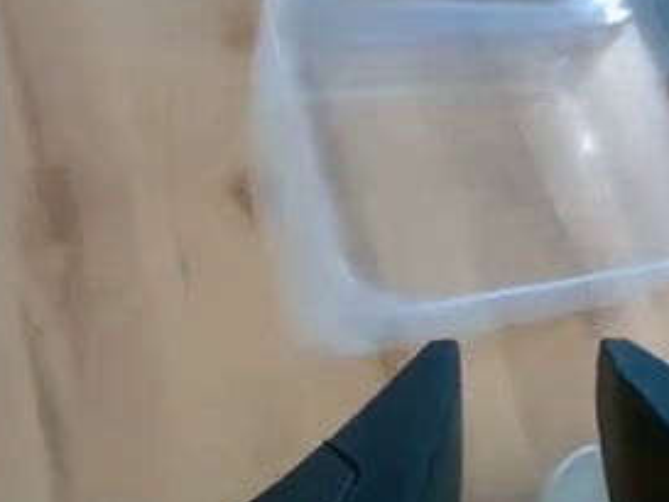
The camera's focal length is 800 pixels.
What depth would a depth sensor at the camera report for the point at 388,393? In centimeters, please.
9.0 cm
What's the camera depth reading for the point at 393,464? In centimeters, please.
7.1 cm
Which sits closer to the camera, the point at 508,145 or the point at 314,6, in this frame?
The point at 314,6
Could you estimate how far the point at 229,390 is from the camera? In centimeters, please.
29.9 cm
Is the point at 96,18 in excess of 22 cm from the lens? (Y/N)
Y
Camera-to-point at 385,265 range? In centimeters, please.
33.7 cm
